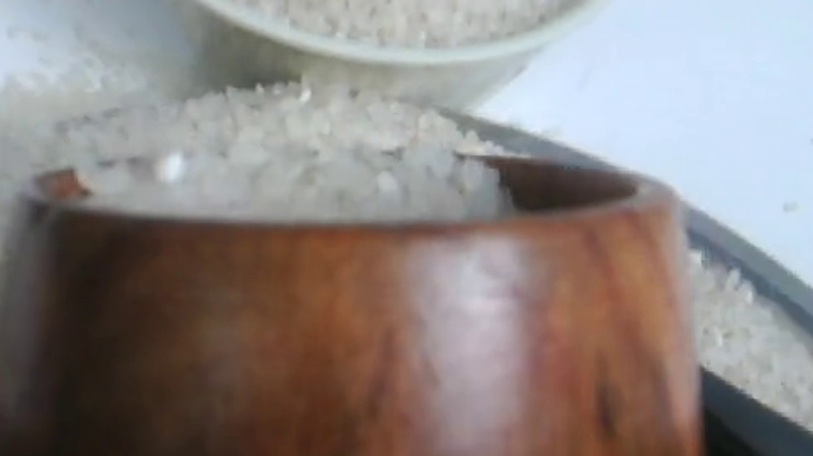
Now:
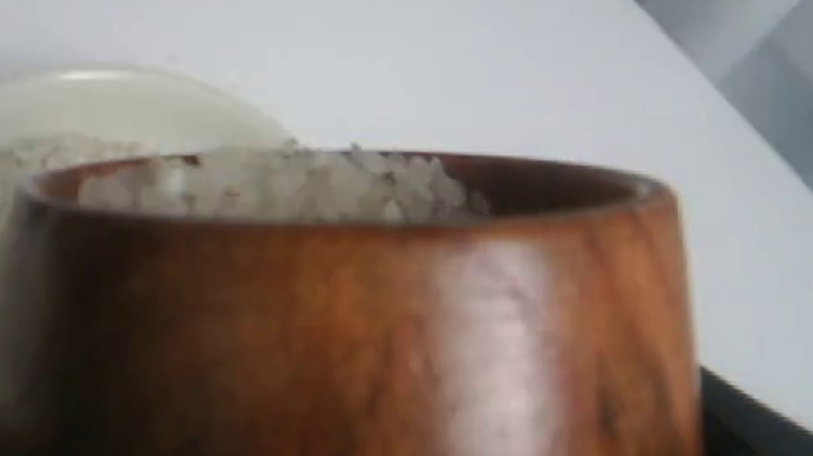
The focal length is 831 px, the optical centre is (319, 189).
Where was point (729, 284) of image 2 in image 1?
out of view
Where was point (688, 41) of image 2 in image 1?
out of view
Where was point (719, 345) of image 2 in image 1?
out of view
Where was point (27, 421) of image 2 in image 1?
on the gripper
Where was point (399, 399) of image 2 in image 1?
moved
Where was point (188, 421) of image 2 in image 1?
on the gripper
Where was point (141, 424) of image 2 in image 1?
on the gripper
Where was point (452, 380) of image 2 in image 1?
moved
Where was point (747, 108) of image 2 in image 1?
out of view
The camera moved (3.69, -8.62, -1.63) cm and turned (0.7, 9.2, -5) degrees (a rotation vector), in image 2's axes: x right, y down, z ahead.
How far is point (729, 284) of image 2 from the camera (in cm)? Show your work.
Match in image 1: out of view, so can't triangulate
Depth ≈ 38.2 cm
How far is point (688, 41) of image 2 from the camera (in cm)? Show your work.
Match in image 1: out of view, so can't triangulate
Depth ≈ 53.9 cm
